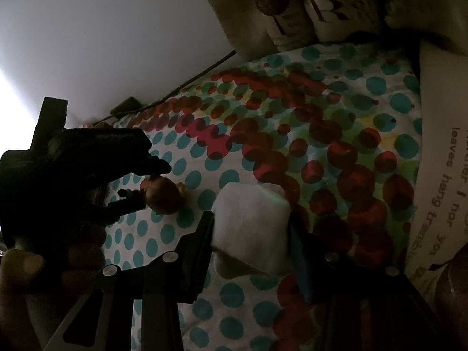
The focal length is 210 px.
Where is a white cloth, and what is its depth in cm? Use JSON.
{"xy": [249, 243], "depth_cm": 10.1}
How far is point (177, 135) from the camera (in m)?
0.290
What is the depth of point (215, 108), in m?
0.280
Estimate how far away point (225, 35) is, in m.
0.248
